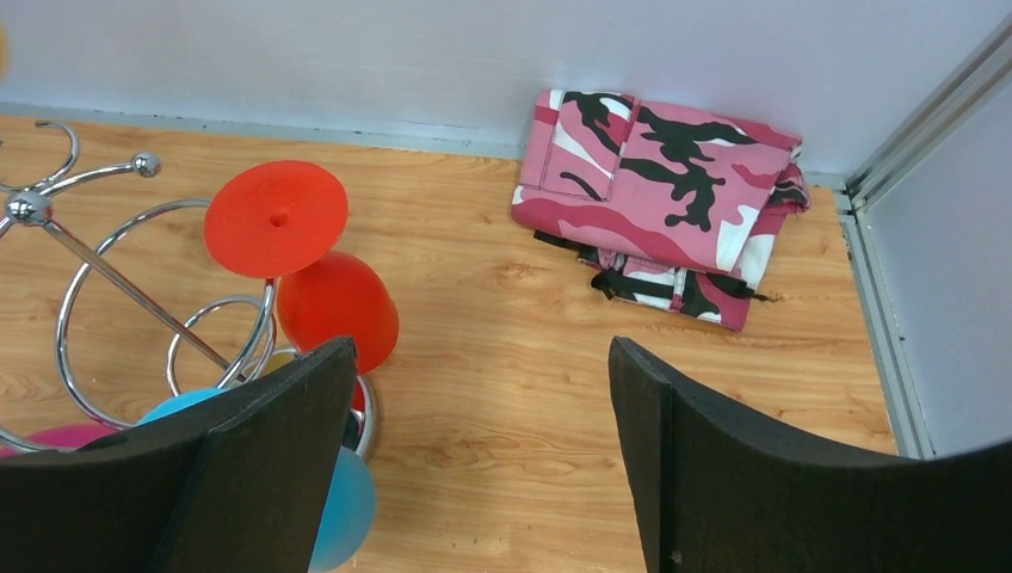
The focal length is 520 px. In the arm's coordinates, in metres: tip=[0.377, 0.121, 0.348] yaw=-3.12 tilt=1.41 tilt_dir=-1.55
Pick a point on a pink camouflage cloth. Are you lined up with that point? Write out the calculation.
Pink camouflage cloth: at (662, 185)
Spot straight below the gripper: (489, 507)
Error right in the picture: about 0.164 m
Error up in the picture: about 0.278 m
Picture right, in the arm's axes = (cos(yaw), sin(yaw)) = (cos(-3.12), sin(-3.12)) = (-1.000, -0.022)
Picture up, in the arm's axes = (-sin(yaw), cos(yaw)) = (0.022, -1.000)
Move = error right * picture right + error up * picture up = 0.164 * (-1.000, -0.022) + 0.278 * (0.022, -1.000) = (-0.158, -0.282) m
New position = tip + move = (0.377, 0.121) + (-0.158, -0.282) = (0.219, -0.161) m
Length of the move = sqrt((-0.158)^2 + (-0.282)^2) = 0.323 m
Lined up (within 0.02 m)? 0.323 >= 0.02, so no
